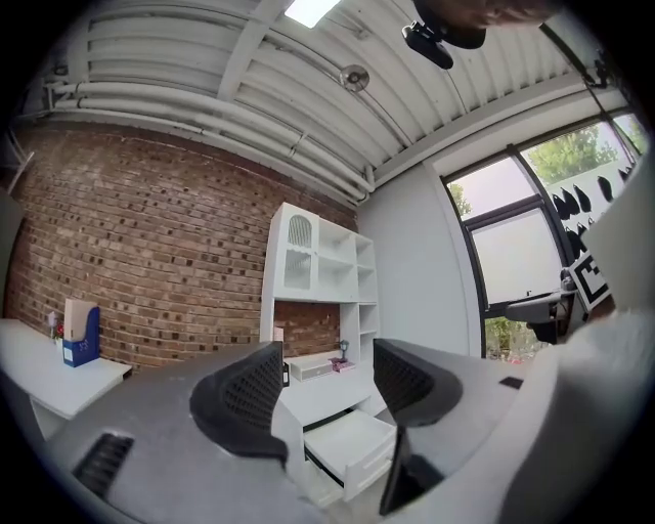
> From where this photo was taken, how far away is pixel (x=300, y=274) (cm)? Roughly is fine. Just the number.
101
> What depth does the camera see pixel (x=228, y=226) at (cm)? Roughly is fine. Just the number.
103
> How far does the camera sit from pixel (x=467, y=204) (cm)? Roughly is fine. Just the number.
129
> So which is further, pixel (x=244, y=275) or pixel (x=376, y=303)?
pixel (x=376, y=303)
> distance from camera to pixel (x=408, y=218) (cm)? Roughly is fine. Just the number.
149
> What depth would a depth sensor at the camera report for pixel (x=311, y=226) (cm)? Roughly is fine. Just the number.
112
